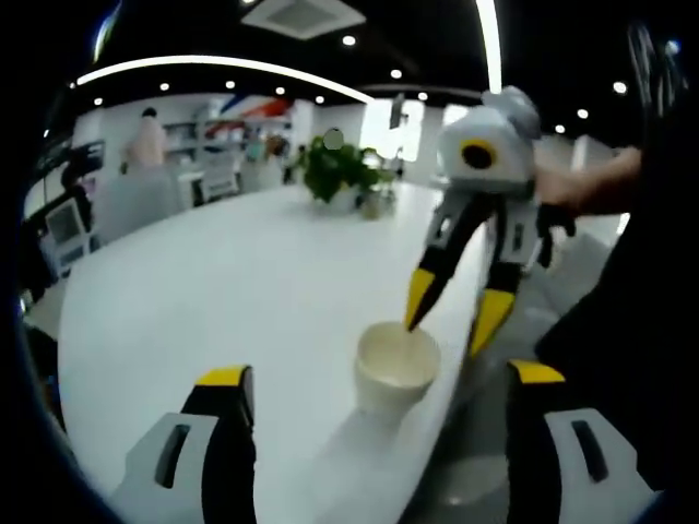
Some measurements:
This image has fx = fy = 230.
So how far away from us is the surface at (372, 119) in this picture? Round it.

497 cm

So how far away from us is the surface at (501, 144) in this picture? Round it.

12 cm

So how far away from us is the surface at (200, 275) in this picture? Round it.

41 cm

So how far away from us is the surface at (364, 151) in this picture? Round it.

78 cm

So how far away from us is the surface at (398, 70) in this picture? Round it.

299 cm

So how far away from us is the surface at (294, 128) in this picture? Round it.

502 cm

